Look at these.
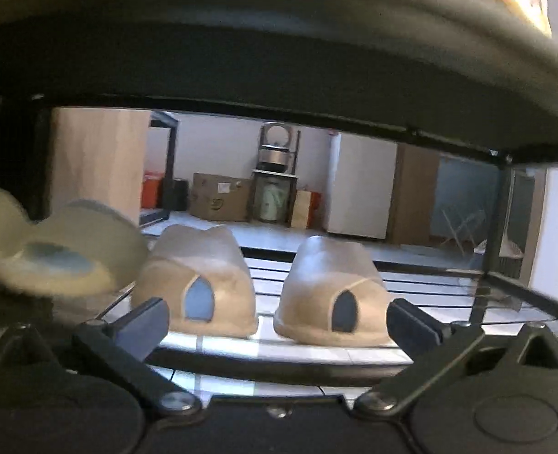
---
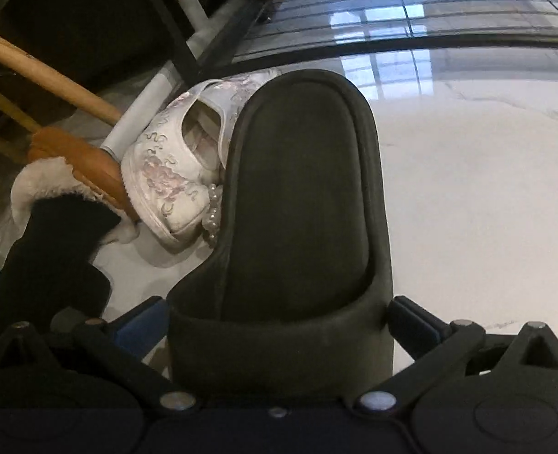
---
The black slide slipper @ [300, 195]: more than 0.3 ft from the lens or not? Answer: yes
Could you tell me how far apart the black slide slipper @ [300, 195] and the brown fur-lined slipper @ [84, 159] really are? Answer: 0.8 ft
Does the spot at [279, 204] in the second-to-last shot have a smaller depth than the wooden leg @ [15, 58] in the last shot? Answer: no
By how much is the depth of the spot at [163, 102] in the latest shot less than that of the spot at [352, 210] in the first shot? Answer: 7.0 ft
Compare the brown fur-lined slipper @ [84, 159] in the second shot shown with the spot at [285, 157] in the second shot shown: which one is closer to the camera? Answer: the spot at [285, 157] in the second shot shown
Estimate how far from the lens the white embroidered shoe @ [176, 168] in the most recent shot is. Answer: 0.9 ft
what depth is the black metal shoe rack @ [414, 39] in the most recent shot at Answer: 1.0 ft
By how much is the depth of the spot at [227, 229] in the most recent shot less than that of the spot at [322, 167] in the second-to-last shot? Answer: 8.8 ft
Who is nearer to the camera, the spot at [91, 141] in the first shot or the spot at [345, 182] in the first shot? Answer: the spot at [91, 141] in the first shot
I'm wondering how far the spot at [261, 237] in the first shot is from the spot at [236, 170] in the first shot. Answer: 2.7 ft
